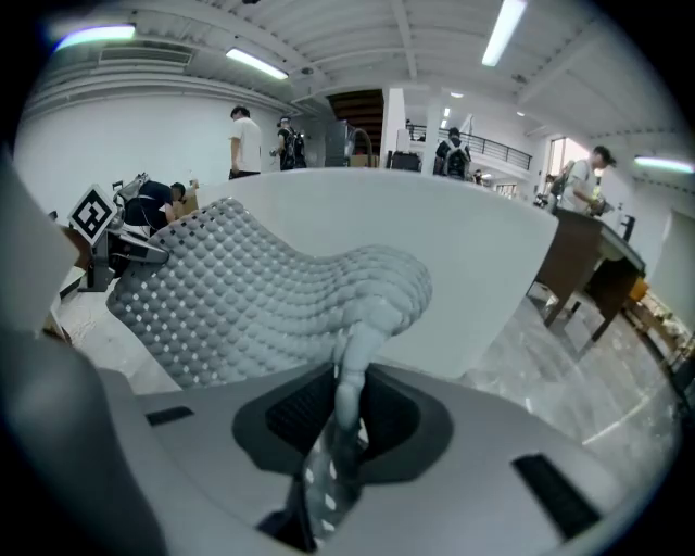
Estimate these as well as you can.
- Is the spot at (432, 137) set back farther from the camera than the spot at (465, 175)?
= yes
- The spot at (455, 162) — depth? (Unit: metres) Digits only.
= 1.70
- Report the depth value at the spot at (431, 146). (Unit: metres) Digits only.
= 2.13
